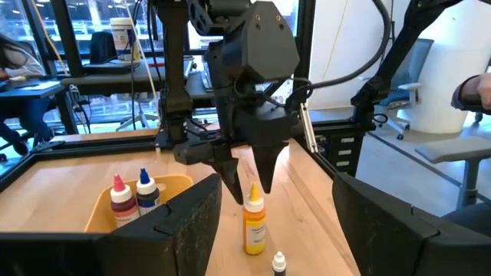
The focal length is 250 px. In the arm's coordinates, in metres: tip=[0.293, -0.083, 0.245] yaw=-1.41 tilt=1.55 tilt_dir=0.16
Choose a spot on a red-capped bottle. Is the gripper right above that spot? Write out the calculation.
Red-capped bottle: pixel (119, 197)
Going straight down, the gripper lands: below the image
Gap right in the image: about -0.190 m
Gap up in the image: about 0.203 m
Image right, in the arm's axes = (cos(yaw), sin(yaw)) = (cos(-1.41), sin(-1.41)) = (0.160, -0.987)
Image up, in the arm's axes = (-sin(yaw), cos(yaw)) = (0.987, 0.160)
Move = gap right * image right + gap up * image up = -0.190 * (0.160, -0.987) + 0.203 * (0.987, 0.160) = (0.170, 0.220) m
New position = tip + move = (0.293, -0.083) + (0.170, 0.220) = (0.463, 0.137) m
Distance to move = sqrt(0.170^2 + 0.220^2) = 0.278 m
Lined up (within 0.02 m)? 0.278 >= 0.02, so no
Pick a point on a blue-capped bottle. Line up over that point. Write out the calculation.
Blue-capped bottle: pixel (146, 191)
Going straight down, the gripper lands: below the image
Gap right in the image: about -0.162 m
Gap up in the image: about 0.227 m
Image right, in the arm's axes = (cos(yaw), sin(yaw)) = (cos(-1.41), sin(-1.41)) = (0.160, -0.987)
Image up, in the arm's axes = (-sin(yaw), cos(yaw)) = (0.987, 0.160)
Move = gap right * image right + gap up * image up = -0.162 * (0.160, -0.987) + 0.227 * (0.987, 0.160) = (0.198, 0.196) m
New position = tip + move = (0.293, -0.083) + (0.198, 0.196) = (0.491, 0.113) m
Distance to move = sqrt(0.198^2 + 0.196^2) = 0.279 m
Lined up to begin with (within 0.02 m)? 0.279 >= 0.02, so no
